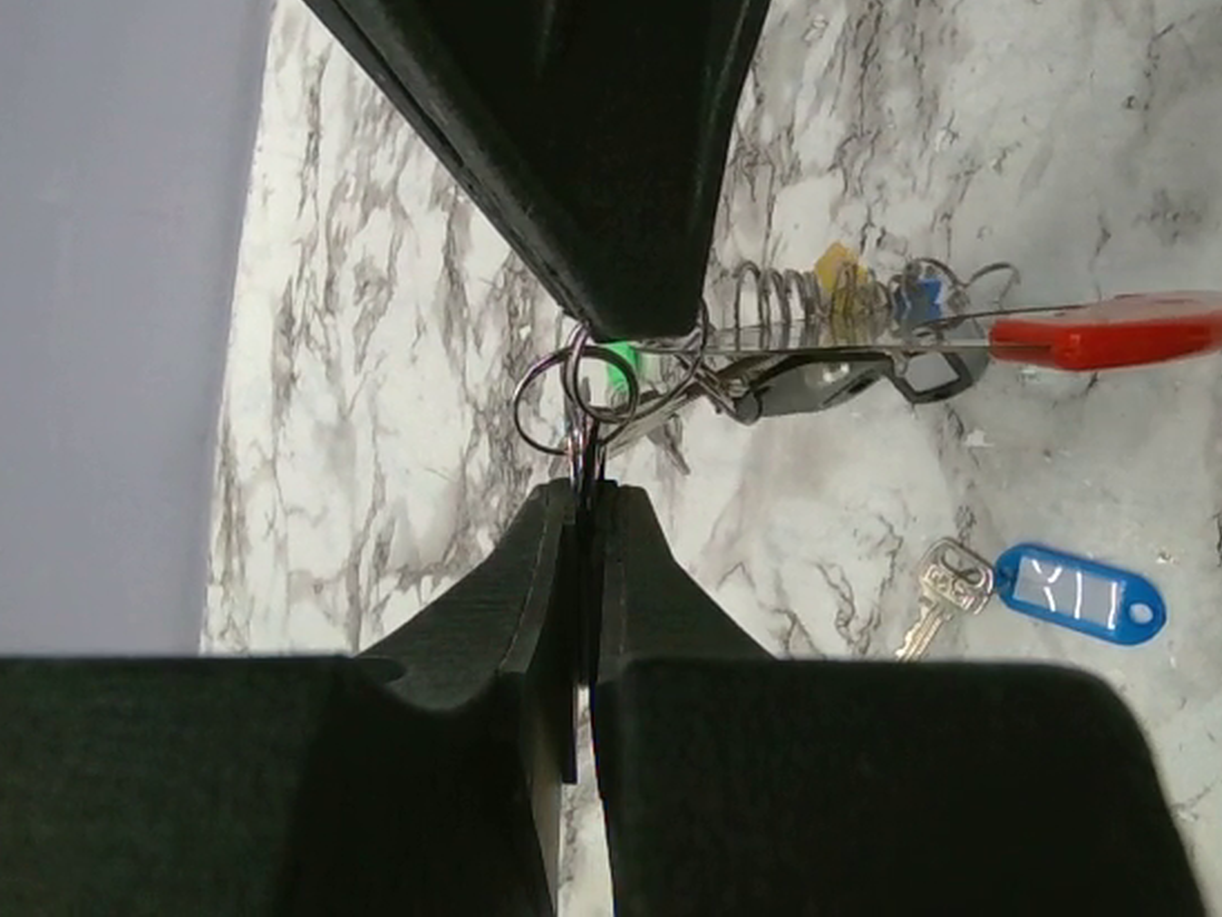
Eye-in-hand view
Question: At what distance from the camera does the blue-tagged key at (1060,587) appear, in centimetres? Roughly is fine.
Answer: 27

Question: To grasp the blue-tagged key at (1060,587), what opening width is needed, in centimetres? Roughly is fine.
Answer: 2

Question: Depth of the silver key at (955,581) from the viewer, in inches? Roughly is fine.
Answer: 12

